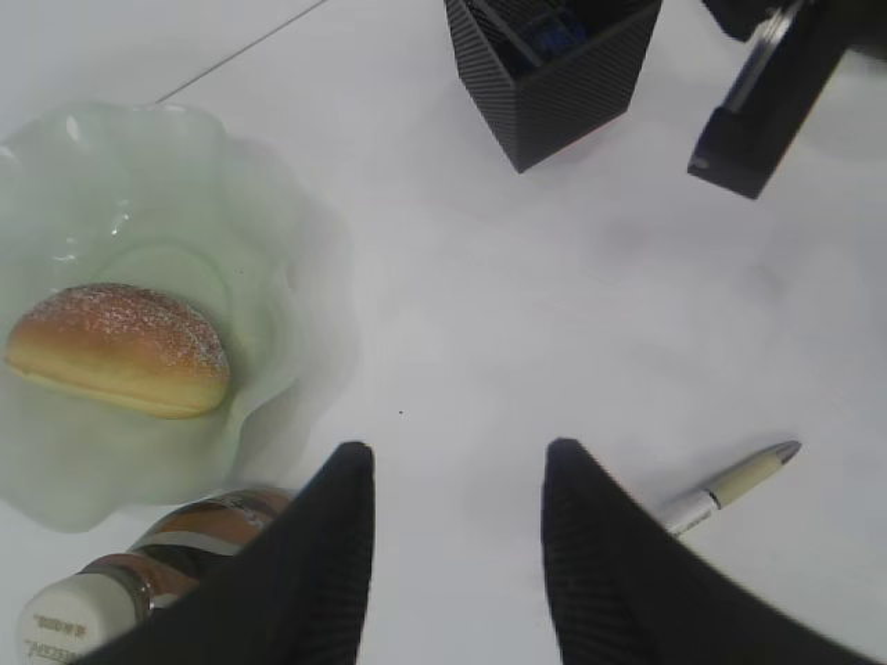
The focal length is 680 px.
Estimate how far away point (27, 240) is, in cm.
38.7
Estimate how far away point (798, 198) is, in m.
0.36
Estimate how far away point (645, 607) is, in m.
0.07
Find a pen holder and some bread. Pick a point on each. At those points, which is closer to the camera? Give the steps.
Pen holder: at (549, 68), depth ≈ 28.1 cm
Bread: at (121, 345), depth ≈ 33.2 cm
Compare the depths: 28.1 < 33.2
Closer: pen holder
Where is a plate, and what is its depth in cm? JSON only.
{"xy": [143, 197], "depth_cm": 39.4}
